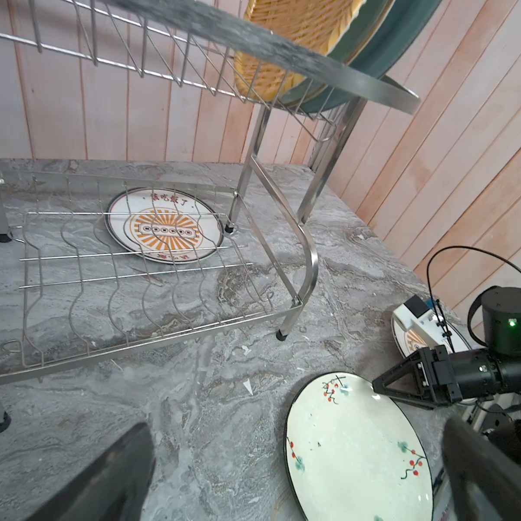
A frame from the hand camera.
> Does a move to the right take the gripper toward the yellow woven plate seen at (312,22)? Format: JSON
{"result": true}
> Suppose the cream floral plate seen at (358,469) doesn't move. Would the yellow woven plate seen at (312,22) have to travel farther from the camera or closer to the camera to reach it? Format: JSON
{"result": "farther"}
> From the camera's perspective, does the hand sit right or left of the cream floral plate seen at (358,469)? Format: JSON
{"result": "left"}
